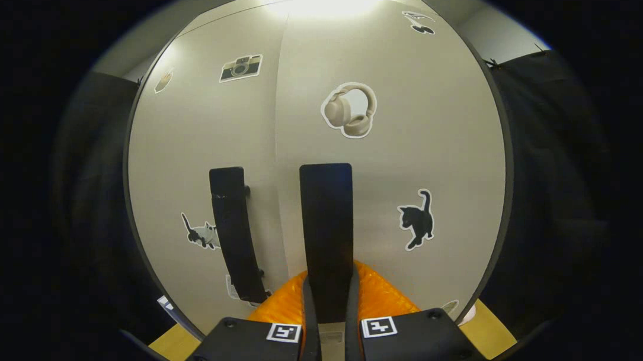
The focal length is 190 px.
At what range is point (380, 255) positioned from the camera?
0.509 ft

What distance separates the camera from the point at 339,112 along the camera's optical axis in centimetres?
14.9

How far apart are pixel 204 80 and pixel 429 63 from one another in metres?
0.247

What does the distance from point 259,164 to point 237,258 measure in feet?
0.302

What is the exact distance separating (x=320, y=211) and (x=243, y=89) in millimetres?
151

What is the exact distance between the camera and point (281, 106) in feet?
0.493

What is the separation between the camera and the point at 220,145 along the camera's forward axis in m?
0.158

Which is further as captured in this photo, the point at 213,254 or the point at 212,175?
the point at 213,254

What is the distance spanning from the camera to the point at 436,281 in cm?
15.6

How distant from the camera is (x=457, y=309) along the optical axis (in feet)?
0.522

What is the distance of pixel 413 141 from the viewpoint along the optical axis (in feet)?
0.484

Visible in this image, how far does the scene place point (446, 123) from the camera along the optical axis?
145mm

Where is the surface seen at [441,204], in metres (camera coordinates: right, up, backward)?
(0.112, -0.024, -0.150)

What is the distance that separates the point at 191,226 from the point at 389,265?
0.698 ft

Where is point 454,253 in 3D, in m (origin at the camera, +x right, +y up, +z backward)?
(0.143, -0.087, -0.152)

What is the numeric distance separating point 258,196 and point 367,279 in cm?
11.7

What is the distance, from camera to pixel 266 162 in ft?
0.518

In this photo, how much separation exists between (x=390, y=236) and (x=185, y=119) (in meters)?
0.249

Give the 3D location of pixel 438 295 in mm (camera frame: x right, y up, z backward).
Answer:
(144, -158, -157)
